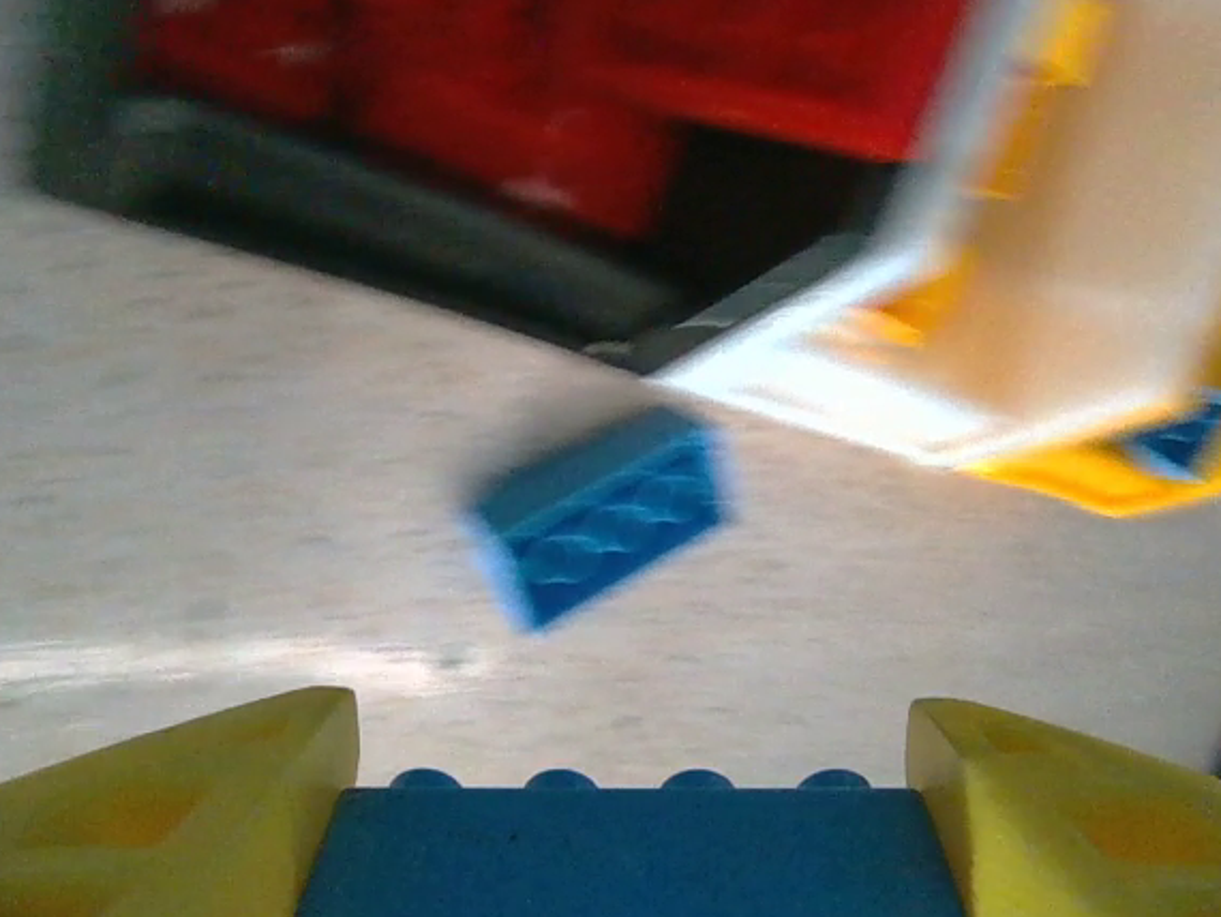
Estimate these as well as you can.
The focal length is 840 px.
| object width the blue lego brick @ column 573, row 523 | 3.6 centimetres |
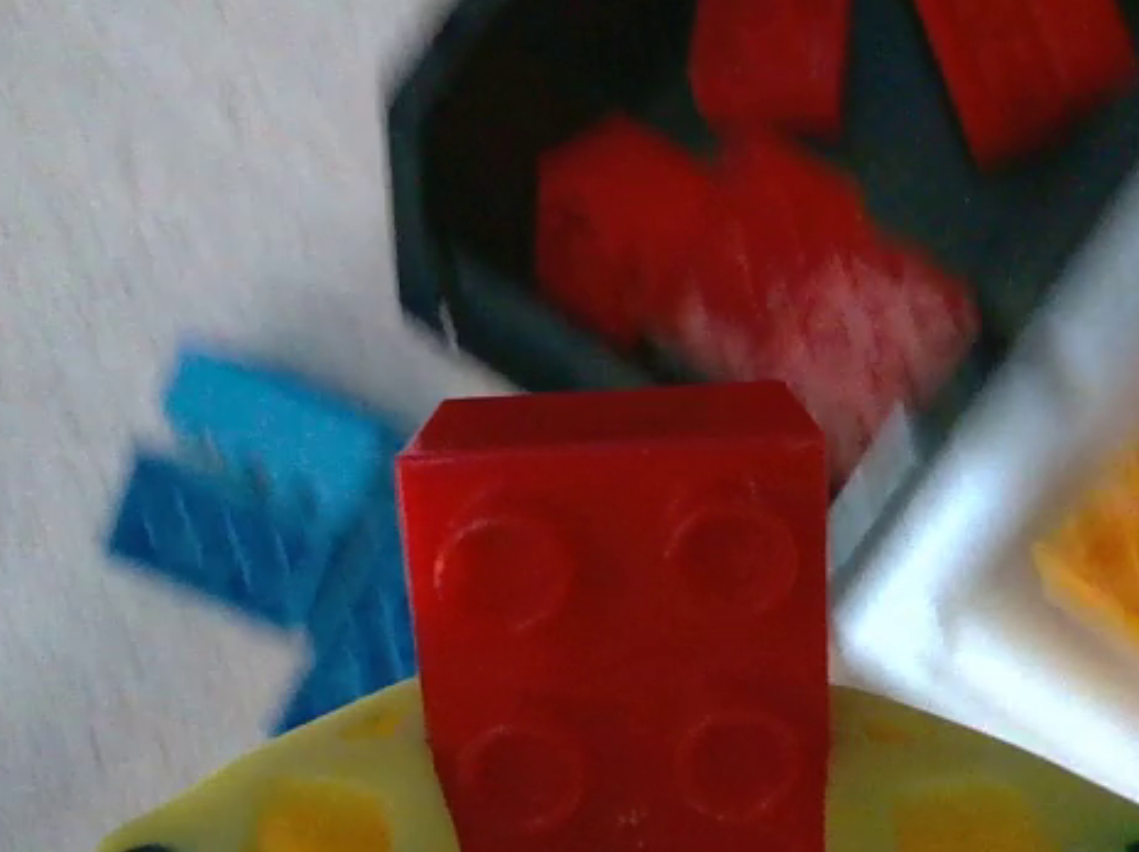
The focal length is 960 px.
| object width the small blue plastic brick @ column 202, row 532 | 2.8 centimetres |
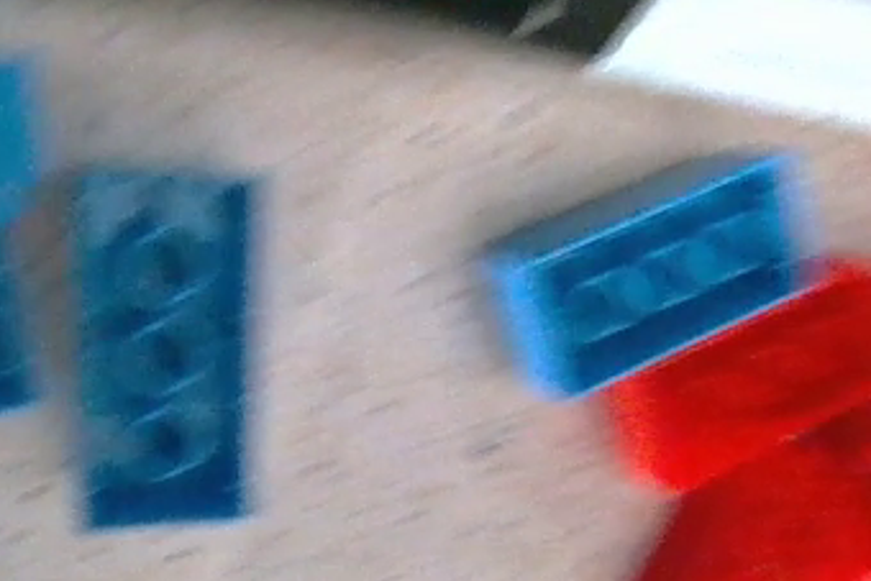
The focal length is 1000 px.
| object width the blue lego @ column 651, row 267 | 3.6 centimetres |
